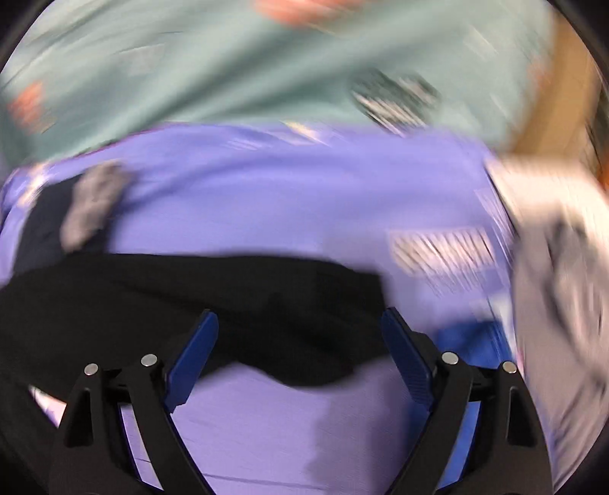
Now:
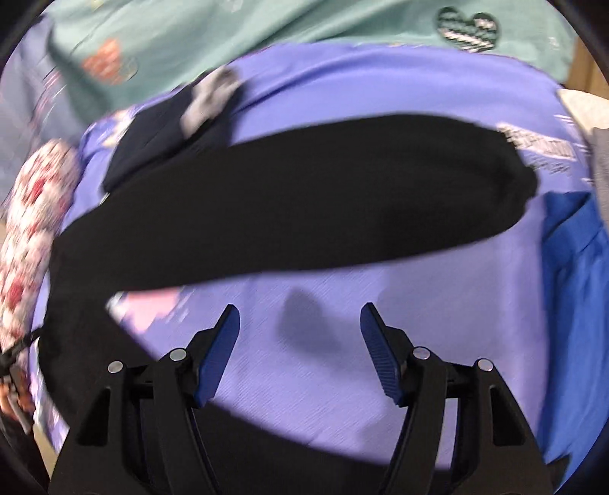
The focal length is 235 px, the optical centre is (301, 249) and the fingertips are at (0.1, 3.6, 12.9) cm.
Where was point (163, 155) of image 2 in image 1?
[54, 266]
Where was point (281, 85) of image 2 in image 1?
[169, 185]
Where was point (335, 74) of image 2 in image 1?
[227, 175]
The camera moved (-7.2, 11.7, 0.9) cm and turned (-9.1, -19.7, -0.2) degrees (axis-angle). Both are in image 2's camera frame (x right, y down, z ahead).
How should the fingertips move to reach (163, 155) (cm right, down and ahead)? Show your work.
Same point in image 1: (54, 266)
Lens distortion: too large to triangulate
Depth by eye ~ 22.6 cm
Right of the camera ~ -16.3 cm
Down from the camera ~ -11.0 cm
Offset = (right, down, depth) - fingertips = (-16.3, -11.0, 22.6) - (0.1, 3.6, 12.9) = (-16.4, -14.6, 9.7) cm
Would closing now pinch that exact spot? no
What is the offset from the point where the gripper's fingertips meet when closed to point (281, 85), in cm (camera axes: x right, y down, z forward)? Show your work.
Same point in image 1: (169, 185)
Lens distortion: too large to triangulate
Depth by eye ~ 23.6 cm
Right of the camera ~ -2.5 cm
Down from the camera ~ -20.0 cm
Offset = (right, down, depth) - fingertips = (-2.5, -20.0, 23.6) - (0.1, 3.6, 12.9) = (-2.6, -23.6, 10.7) cm
Would closing now pinch that exact spot? no
